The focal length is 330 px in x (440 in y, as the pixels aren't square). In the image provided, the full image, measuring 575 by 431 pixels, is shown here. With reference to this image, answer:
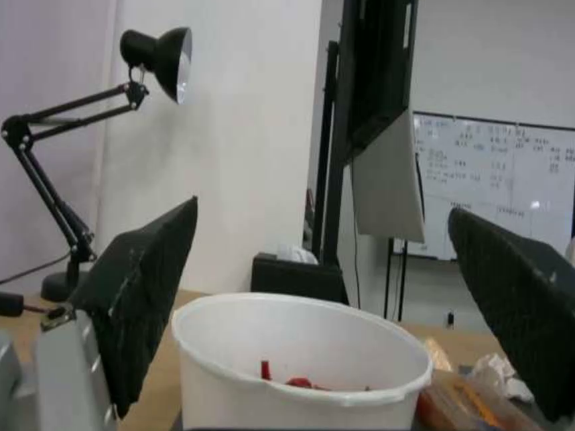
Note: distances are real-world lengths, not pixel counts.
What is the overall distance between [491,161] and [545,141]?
49.2 cm

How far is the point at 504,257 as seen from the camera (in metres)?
0.094

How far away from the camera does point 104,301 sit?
0.269 feet

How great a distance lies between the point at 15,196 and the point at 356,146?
0.984 meters

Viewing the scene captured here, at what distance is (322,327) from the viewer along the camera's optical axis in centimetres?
40.5

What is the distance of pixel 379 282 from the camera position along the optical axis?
9.859ft

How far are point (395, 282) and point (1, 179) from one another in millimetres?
2752

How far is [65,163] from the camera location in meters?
0.819

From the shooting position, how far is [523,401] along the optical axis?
1.502 feet

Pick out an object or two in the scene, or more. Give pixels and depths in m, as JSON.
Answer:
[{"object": "bowl", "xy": [297, 358], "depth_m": 0.403}]

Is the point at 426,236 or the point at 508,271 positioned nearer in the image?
the point at 508,271

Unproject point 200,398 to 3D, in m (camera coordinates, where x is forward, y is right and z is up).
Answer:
(0.239, -0.063, -0.100)

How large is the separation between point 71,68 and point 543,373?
1012 millimetres

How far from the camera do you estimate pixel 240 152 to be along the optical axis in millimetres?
853

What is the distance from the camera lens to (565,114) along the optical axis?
2834 millimetres

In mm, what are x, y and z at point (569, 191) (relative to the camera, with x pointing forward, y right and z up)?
(2819, 2525, 162)

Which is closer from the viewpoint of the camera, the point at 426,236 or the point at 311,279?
the point at 311,279

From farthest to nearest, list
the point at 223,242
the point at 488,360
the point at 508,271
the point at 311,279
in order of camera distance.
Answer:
the point at 223,242 → the point at 311,279 → the point at 488,360 → the point at 508,271
